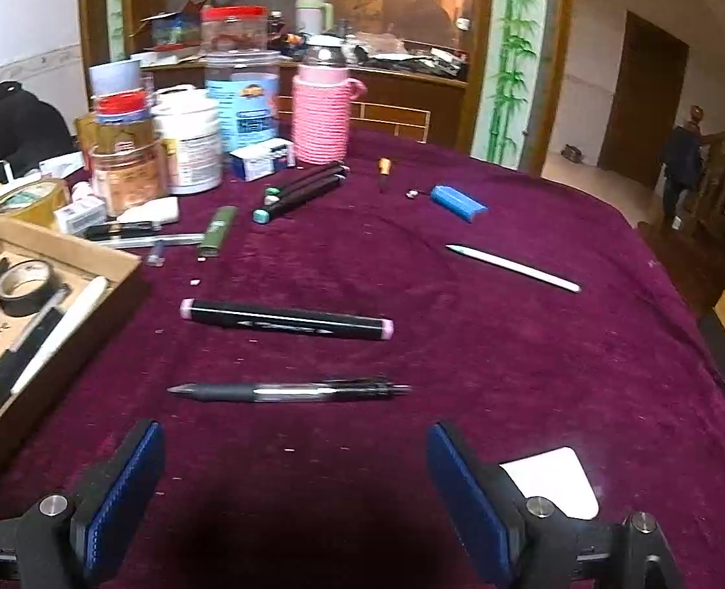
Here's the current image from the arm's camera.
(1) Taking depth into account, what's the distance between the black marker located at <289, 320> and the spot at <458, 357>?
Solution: around 4.8 inches
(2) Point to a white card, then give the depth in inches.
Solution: <555, 482>, 6.9 inches
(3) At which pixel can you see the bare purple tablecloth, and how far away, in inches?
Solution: <497, 361>, 11.1 inches
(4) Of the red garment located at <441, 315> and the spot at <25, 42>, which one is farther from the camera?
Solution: red garment not found
